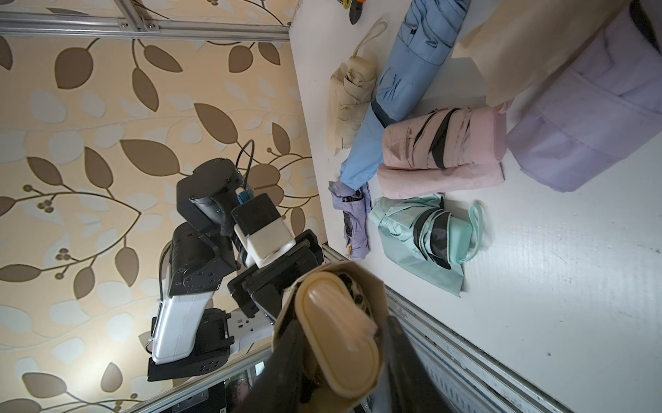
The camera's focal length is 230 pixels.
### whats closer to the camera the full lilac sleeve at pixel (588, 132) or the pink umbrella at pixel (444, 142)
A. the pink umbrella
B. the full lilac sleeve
B

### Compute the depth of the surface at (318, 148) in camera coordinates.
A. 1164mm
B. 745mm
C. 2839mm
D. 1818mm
B

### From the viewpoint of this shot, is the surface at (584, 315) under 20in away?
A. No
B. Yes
B

